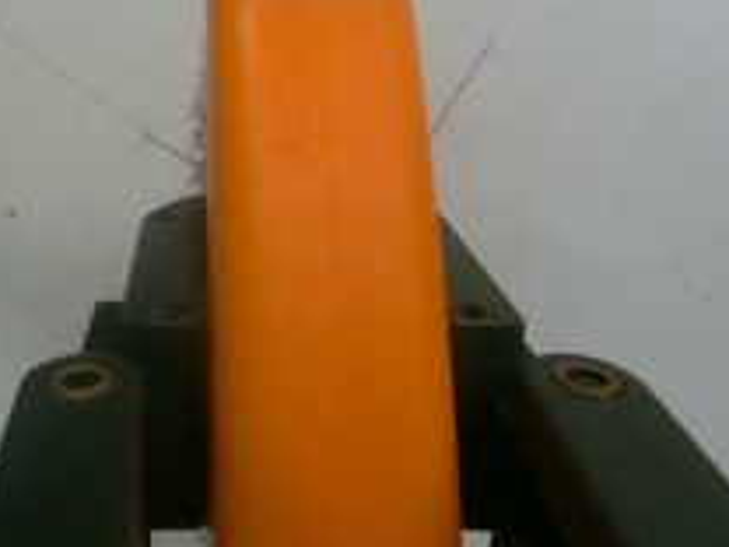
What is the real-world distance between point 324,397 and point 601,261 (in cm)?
17.1

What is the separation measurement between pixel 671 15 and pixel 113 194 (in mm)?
196

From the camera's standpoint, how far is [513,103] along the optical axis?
25.0cm

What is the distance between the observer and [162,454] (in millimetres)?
76

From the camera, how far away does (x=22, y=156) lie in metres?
0.22

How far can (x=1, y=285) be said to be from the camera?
0.659ft

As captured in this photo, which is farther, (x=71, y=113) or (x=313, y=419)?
(x=71, y=113)

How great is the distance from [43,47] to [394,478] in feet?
0.74

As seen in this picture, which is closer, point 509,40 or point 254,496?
point 254,496

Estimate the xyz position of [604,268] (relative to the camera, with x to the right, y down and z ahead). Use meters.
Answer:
(0.064, -0.002, 0.226)

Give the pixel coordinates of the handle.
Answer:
(317, 61)

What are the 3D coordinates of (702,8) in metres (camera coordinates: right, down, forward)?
(0.113, -0.090, 0.277)

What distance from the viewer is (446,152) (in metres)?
0.24

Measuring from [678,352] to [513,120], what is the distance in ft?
0.27

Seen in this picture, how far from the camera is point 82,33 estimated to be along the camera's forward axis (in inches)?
9.67

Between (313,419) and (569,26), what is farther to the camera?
(569,26)

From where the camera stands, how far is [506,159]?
0.24m

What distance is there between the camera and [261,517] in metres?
0.07
